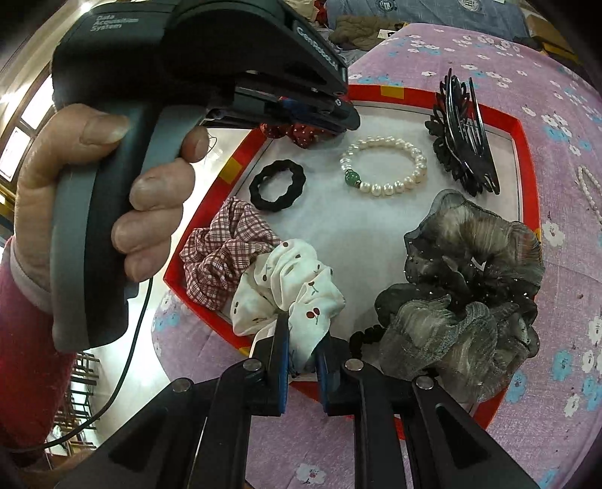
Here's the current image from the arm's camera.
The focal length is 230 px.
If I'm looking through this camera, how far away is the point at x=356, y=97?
0.203 m.
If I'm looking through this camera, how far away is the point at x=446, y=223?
0.102 m.
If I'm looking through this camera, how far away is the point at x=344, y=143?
0.192 m.
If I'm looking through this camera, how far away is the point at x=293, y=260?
0.136 m.
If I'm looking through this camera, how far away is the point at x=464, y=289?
0.085 m.
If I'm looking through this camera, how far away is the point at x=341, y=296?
0.124 m.
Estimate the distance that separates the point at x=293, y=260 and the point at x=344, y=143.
0.130 m.
